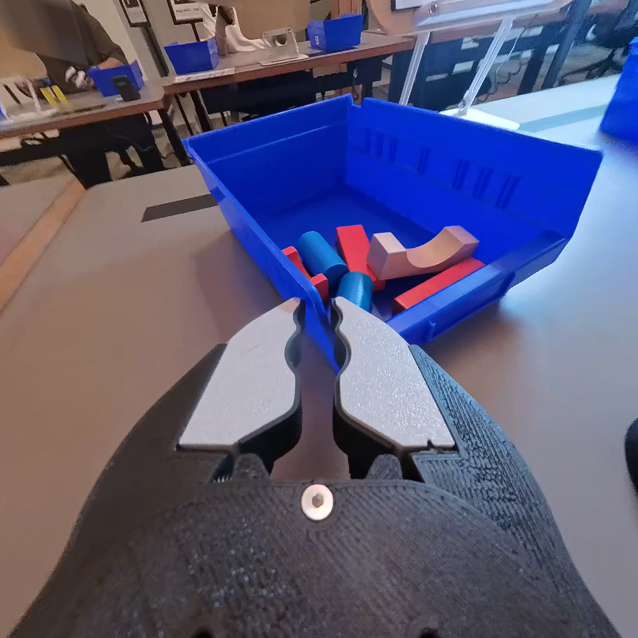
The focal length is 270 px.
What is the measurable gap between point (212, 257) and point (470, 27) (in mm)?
1969

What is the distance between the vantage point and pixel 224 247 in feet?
1.072

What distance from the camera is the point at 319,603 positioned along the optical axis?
3.9 centimetres

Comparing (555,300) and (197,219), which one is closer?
(555,300)

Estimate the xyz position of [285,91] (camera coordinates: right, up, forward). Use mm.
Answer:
(-178, 1214, 1428)

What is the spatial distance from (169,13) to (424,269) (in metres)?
3.771

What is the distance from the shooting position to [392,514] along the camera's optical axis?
4.8 centimetres

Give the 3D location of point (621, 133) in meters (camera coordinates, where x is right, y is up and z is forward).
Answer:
(0.447, 0.275, 0.396)

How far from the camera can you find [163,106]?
4.074 feet

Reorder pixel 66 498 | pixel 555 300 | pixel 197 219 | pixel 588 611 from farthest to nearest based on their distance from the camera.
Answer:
pixel 197 219 → pixel 555 300 → pixel 66 498 → pixel 588 611

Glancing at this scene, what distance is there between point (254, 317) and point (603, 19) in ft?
14.978

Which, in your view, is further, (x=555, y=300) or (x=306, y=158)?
(x=306, y=158)

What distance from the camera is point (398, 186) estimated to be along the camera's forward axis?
1.011ft

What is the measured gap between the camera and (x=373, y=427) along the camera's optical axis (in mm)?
67

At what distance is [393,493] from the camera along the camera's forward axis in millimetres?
51

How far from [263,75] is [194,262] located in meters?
1.449

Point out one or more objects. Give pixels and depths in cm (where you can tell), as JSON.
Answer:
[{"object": "blue bin", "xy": [466, 134], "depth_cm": 22.6}, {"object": "person", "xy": [86, 52]}, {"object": "tan arch block", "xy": [424, 255], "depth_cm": 22.6}]

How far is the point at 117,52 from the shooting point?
1.646m
